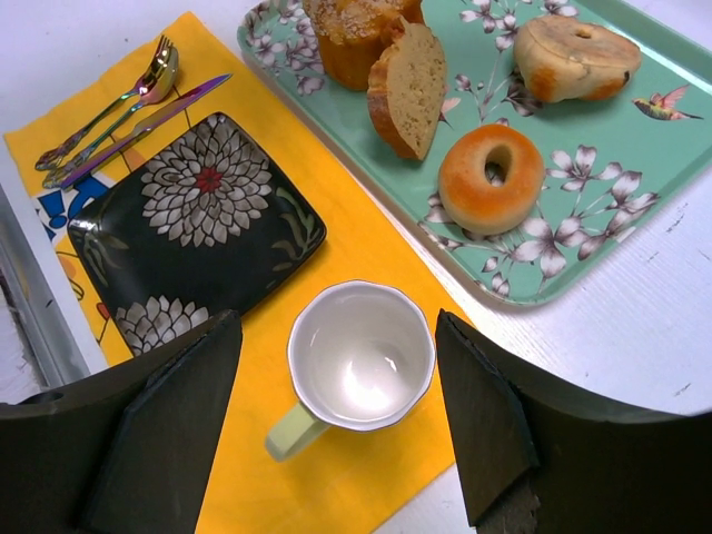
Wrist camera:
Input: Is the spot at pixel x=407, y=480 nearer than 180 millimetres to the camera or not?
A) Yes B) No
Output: B
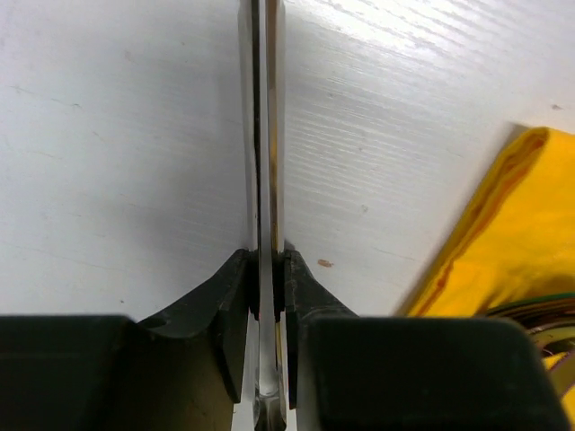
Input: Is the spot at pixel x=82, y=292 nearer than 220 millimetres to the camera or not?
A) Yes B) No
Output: A
